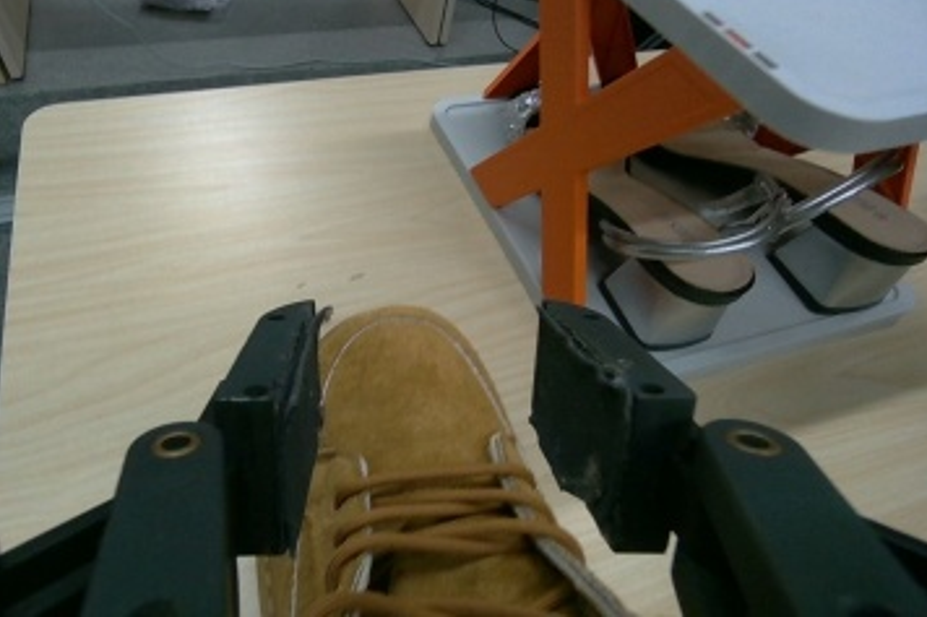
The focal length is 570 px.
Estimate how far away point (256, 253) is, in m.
0.335
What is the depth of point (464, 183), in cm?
38.7
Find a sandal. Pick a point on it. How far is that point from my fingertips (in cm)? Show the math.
Where the fingertips would meet: pixel (430, 342), depth ~ 11.4 cm
Sandal: pixel (683, 274), depth ~ 27.5 cm
Ahead = object depth - fingertip depth = 27.5 - 11.4 = 16.1 cm
Right of the fingertips ~ 13.7 cm
Down from the fingertips ~ -2.2 cm
Total distance = sqrt(ahead**2 + right**2 + down**2) = sqrt(16.1**2 + 13.7**2 + (-2.2)**2) = 21.3 cm
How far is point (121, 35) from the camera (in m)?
1.599
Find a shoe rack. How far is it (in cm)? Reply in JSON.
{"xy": [652, 100], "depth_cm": 22.3}
